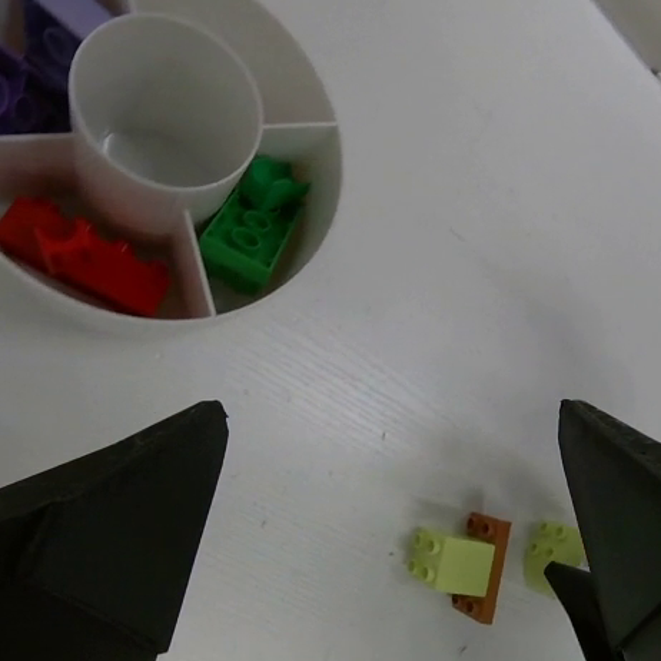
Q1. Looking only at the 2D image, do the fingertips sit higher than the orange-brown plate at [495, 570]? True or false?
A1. True.

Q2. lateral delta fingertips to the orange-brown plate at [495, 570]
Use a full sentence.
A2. To line the gripper up with the orange-brown plate at [495, 570], it needs to move 5.9 centimetres to the right.

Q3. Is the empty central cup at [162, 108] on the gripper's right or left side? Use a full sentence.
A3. To bring the tool in line with the empty central cup at [162, 108], nudge it left.

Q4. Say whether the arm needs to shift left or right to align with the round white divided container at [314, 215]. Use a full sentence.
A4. From the hand's current position, the round white divided container at [314, 215] is to the left.

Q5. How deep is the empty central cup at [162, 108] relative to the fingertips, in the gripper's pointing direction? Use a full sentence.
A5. The forward distance from the fingertips along the gripper's axis to the empty central cup at [162, 108] is 14.2 centimetres.

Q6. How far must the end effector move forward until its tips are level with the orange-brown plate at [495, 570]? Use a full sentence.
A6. Depth-wise, along the approach, the orange-brown plate at [495, 570] lies in front of the fingers by 3.1 centimetres.

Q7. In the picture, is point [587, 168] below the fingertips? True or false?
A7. False.

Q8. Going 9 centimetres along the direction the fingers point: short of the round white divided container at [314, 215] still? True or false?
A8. True.

